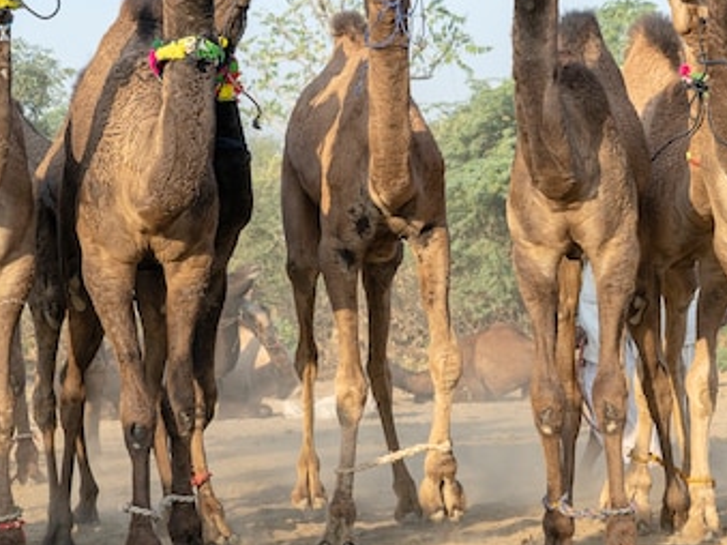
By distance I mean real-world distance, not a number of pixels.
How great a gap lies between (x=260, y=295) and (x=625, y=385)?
56.4 feet

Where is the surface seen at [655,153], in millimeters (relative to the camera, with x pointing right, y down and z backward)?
(1713, -701, -10238)

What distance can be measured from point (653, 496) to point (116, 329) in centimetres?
393

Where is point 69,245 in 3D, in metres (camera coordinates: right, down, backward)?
(-1.60, -0.15, -9.38)

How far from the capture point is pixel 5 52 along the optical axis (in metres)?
7.98

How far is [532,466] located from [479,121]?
1186 cm

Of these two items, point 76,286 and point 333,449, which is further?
point 333,449

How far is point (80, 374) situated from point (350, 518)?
1.82 m

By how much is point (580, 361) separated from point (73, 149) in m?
4.08

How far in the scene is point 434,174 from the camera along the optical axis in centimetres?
956

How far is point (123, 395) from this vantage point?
829 cm

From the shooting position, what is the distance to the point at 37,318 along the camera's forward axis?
9.84 m

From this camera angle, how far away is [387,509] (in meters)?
10.8

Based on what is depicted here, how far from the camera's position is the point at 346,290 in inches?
367

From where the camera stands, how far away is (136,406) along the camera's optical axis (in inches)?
322

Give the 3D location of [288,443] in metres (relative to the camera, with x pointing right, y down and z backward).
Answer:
(-0.68, 1.53, -15.62)

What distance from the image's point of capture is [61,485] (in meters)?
9.38

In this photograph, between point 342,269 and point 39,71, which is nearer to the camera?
point 342,269

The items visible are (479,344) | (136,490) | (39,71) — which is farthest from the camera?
(39,71)

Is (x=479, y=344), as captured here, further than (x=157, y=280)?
Yes

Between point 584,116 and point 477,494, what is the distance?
378 centimetres

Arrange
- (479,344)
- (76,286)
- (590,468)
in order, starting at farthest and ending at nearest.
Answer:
(479,344), (590,468), (76,286)

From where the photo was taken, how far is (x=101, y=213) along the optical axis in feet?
27.3
